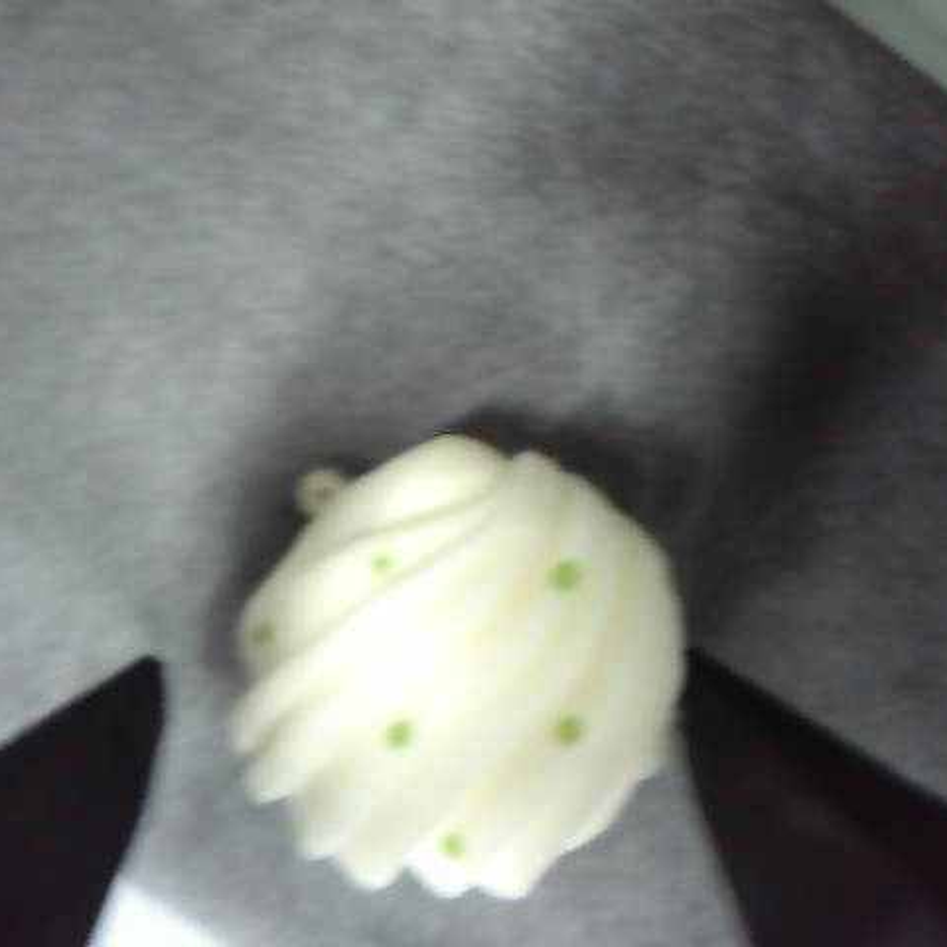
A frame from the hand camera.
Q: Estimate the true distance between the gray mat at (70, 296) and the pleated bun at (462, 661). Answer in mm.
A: About 73 mm.
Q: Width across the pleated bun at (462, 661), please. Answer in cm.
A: About 5.5 cm.
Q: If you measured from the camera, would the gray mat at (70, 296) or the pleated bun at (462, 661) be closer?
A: The pleated bun.
